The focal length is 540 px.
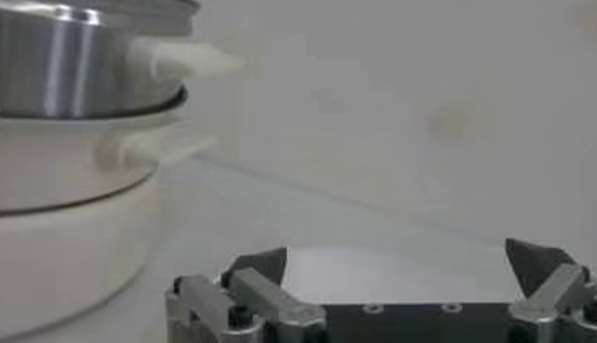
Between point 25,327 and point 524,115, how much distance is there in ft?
1.801

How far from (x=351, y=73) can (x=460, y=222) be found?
239 mm

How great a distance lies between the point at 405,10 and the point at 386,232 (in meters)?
0.271

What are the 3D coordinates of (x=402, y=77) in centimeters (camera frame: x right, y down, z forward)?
(13.2, -11.7, 66.4)

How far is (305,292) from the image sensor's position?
1.556 ft

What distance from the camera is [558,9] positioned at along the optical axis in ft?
1.967

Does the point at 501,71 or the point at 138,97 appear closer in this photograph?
the point at 138,97

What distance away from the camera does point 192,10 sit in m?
0.390

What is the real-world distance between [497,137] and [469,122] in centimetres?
4.0

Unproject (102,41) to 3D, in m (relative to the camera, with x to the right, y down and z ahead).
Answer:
(-0.110, -0.074, 0.319)

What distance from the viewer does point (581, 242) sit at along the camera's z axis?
663 millimetres

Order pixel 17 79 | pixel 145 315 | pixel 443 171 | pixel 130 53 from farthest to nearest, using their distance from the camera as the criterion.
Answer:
pixel 443 171
pixel 145 315
pixel 130 53
pixel 17 79

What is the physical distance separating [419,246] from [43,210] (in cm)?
41.1

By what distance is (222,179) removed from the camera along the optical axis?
69.7 centimetres

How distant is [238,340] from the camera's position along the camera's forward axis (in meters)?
0.154

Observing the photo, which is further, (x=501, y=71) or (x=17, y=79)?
(x=501, y=71)

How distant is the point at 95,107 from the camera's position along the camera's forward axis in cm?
33.0

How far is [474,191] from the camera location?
2.222 ft

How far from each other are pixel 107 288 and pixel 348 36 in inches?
16.20

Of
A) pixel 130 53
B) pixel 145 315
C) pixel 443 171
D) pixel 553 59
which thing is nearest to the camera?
pixel 130 53

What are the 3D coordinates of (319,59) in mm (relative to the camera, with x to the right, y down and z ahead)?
(27, -142, 685)

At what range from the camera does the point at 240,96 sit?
0.719 meters
